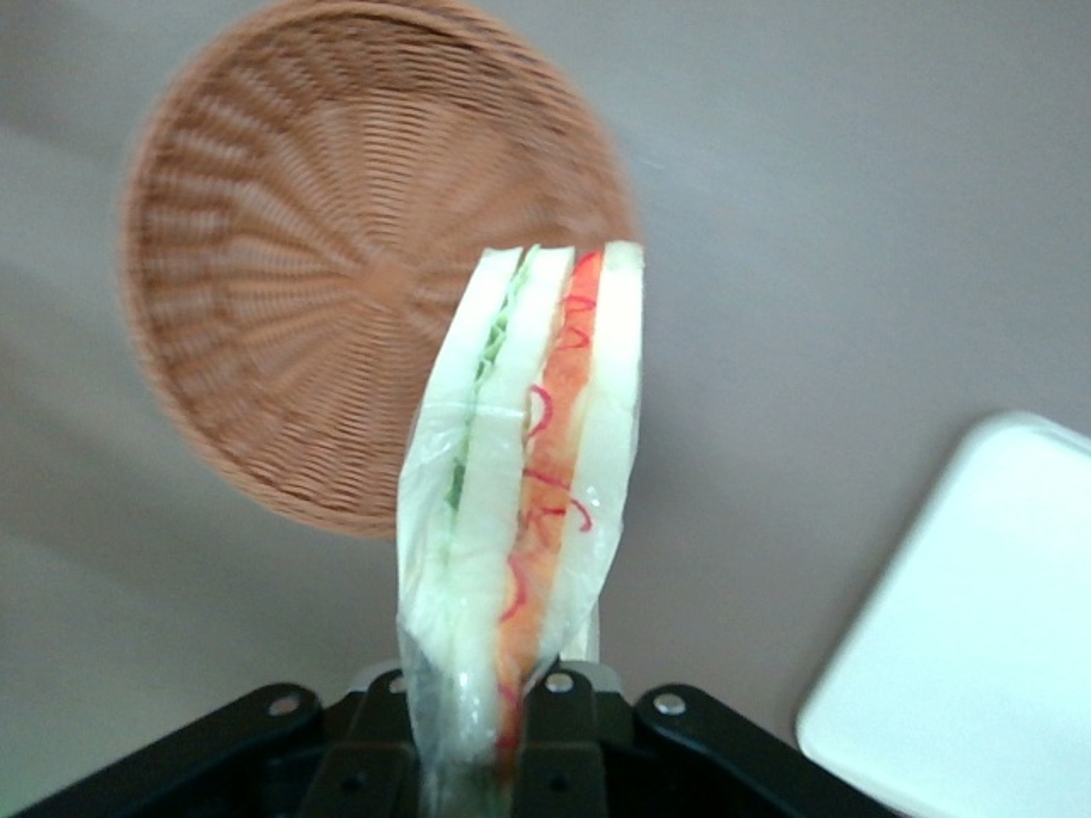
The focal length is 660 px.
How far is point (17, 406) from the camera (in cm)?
45.3
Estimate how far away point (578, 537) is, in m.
0.128
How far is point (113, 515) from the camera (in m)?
0.463
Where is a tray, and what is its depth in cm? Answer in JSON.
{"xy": [970, 663], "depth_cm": 42.5}
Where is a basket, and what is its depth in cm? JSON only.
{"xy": [323, 288], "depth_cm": 40.8}
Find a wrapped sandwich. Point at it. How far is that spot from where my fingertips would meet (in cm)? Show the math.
Where the fingertips would meet: pixel (501, 629), depth ≈ 16.3 cm
Wrapped sandwich: pixel (520, 493), depth ≈ 13.1 cm
Forward = object depth − fingertip depth = 13.1 − 16.3 = -3.2 cm
Right of the fingertips ≈ 0.6 cm
Down from the fingertips ≈ -3.7 cm
Distance = √(forward² + right² + down²) = √((-3.2)² + 0.6² + (-3.7)²) = 4.9 cm
